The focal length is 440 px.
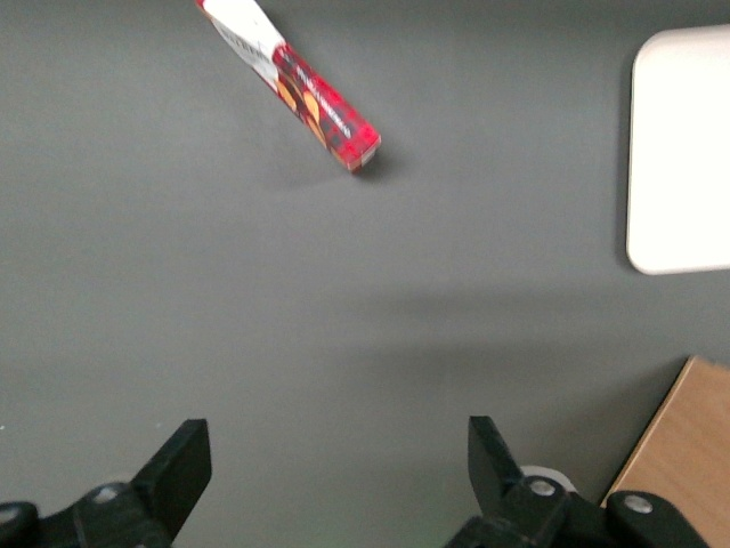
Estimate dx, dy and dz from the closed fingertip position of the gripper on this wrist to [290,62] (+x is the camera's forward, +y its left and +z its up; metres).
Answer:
(0.232, 0.058, 0.248)

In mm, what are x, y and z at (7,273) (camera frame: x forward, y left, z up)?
(531, 435, 8)

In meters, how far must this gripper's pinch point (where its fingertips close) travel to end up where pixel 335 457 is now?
0.46

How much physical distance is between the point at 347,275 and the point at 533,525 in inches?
17.95

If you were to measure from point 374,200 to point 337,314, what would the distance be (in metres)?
0.15

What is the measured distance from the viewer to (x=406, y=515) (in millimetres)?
608

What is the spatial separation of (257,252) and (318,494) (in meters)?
0.34

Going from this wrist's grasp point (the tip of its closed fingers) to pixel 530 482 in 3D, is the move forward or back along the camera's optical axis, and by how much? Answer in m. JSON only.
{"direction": "back", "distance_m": 0.058}

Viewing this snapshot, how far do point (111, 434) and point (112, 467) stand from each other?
4.9cm

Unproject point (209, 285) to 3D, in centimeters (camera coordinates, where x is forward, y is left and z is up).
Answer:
(53.7, 19.3, -0.7)

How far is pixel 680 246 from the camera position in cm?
53.4

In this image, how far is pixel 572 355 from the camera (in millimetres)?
563

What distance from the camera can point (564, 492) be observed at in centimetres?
10.2

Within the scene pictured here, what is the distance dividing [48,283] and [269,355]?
11.05 inches

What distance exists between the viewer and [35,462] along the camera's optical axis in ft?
1.91

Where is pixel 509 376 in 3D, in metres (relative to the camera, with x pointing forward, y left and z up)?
(0.567, -0.181, -0.123)

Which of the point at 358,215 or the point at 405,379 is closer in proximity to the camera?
the point at 358,215

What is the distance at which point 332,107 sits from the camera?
1.363ft

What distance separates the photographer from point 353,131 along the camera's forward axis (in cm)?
42.1

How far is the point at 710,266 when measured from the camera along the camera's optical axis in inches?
21.23

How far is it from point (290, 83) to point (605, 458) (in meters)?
0.61

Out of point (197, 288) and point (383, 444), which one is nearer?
point (197, 288)

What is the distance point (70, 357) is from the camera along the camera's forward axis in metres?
0.55

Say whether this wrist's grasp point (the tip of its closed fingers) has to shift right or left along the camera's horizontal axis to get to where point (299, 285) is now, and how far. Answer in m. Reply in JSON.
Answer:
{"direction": "left", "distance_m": 0.071}
